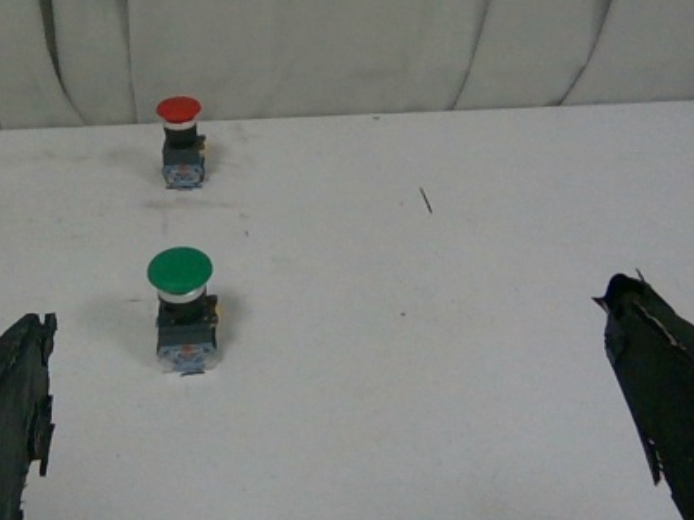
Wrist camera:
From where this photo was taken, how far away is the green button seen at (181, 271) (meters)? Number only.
0.395
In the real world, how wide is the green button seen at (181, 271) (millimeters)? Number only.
36
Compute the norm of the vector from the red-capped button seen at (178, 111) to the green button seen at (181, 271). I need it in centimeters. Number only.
21.1
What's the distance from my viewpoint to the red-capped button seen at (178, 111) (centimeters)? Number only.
57.6
